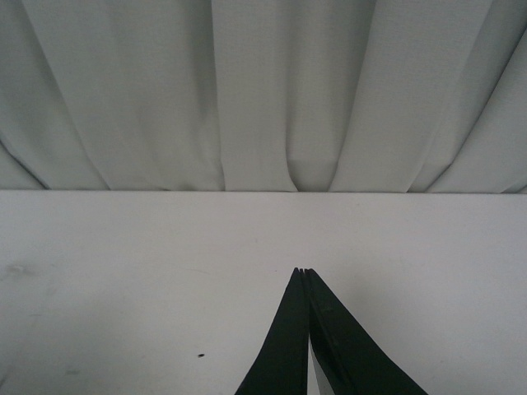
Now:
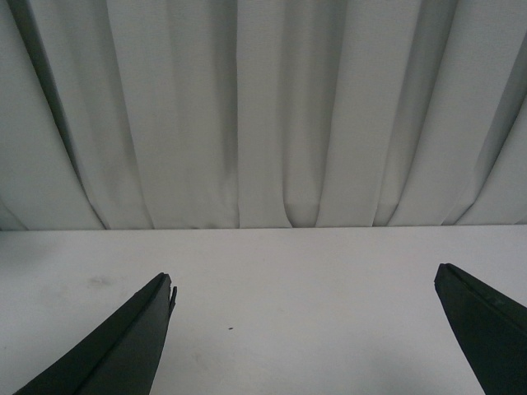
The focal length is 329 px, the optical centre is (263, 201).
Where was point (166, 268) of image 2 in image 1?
[117, 251]
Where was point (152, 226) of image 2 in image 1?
[106, 186]
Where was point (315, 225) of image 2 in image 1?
[330, 188]
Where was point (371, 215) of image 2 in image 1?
[410, 179]
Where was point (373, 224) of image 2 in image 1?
[409, 189]
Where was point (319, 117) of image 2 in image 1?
[350, 17]
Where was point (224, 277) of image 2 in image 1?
[198, 267]
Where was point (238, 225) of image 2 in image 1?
[223, 187]
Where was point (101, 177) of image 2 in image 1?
[11, 116]
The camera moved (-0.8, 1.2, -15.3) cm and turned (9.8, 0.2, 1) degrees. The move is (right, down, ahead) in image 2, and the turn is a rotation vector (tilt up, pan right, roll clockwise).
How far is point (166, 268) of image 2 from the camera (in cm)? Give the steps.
Same point in image 1: (117, 251)
Lens distortion: small
Without the rotation = (117, 251) rotated by (-9.8, -0.2, -1) degrees = (111, 314)
Shift in x = 111 − 166 = -55 px
Pixels from centre = 111 − 263 = -152 px
Depth = (focal length × move right − pixels from centre × move ahead) ÷ shift = (329 × (-0.8) − (-152) × (-15.3)) ÷ (-55) = (-263.2 − 2325.6) ÷ (-55) = -2588.8 ÷ (-55) = 47.1 cm
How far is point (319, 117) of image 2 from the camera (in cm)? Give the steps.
Same point in image 1: (350, 17)
Lens distortion: small
Without the rotation = (350, 17) rotated by (-9.8, -0.2, -1) degrees = (340, 84)
Shift in y = 84 − 117 = -33 px
Pixels from centre = 84 − 201 = -117 px
Depth = (focal length × move down − pixels from centre × move ahead) ÷ shift = (329 × 1.2 − (-117) × (-15.3)) ÷ (-33) = (394.8 − 1790.1) ÷ (-33) = -1395.3 ÷ (-33) = 42.3 cm
